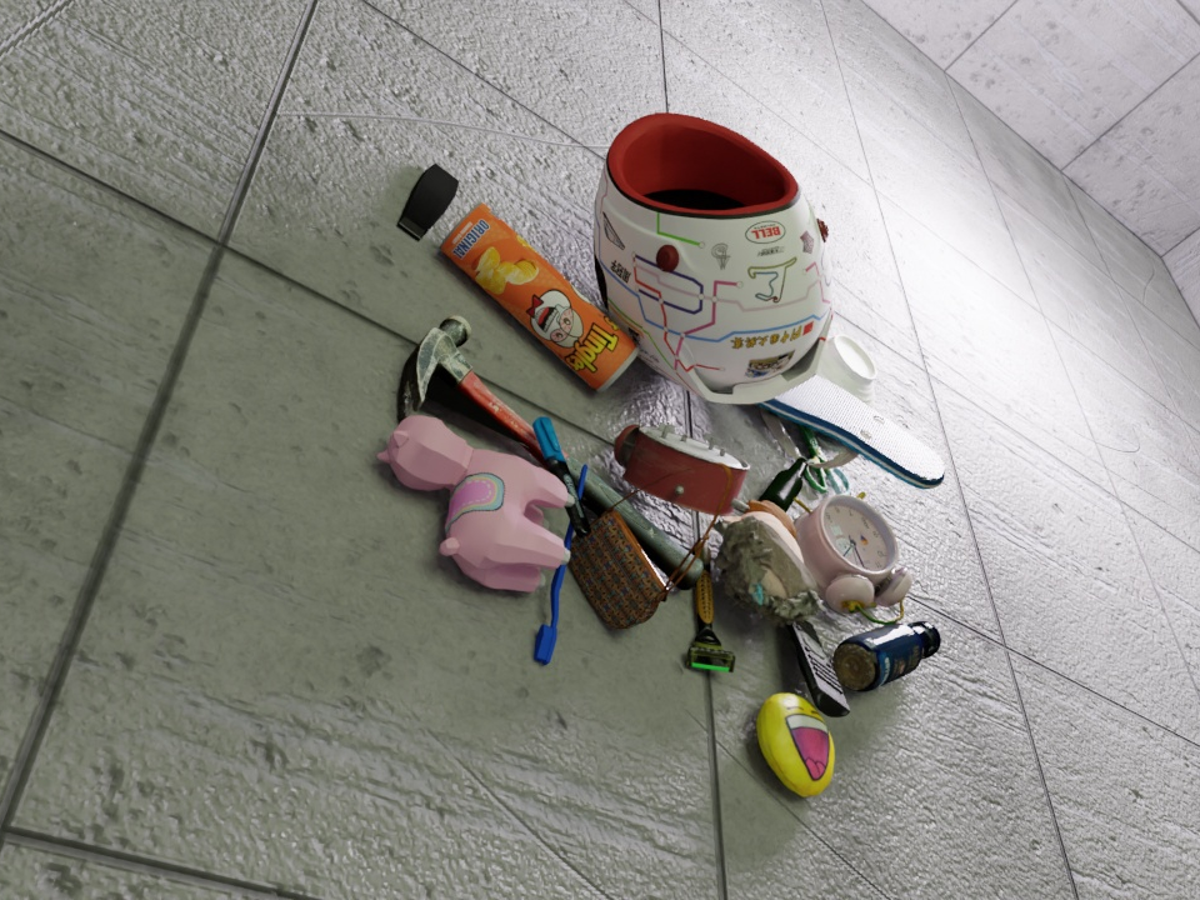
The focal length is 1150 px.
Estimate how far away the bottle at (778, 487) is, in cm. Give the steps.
Edges: (804, 458), (774, 504)
Real span across the line of sight ≈ 6.0 cm
Span in the image = √((804 - 774)² + (504 - 458)²) = 55 px
Depth = focal length × real span / span in the image = 1150 × 6.0 / 55 = 125.5 cm
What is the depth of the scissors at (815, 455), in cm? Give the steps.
Edges: (798, 426), (844, 493)
Real span across the line of sight ≈ 9.7 cm
Span in the image = √((844 - 798)² + (493 - 426)²) = 81 px
Depth = focal length × real span / span in the image = 1150 × 9.7 / 81 = 137.7 cm
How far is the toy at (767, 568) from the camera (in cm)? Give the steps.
Edges: (767, 513), (767, 617)
Real span across the line of sight ≈ 10.1 cm
Span in the image = 617 - 513 = 104 px
Depth = focal length × real span / span in the image = 1150 × 10.1 / 104 = 111.7 cm
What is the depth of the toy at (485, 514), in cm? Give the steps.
Edges: (379, 452), (566, 563)
Real span across the line of sight ≈ 17.2 cm
Span in the image = √((566 - 379)² + (563 - 452)²) = 217 px
Depth = focal length × real span / span in the image = 1150 × 17.2 / 217 = 91.2 cm
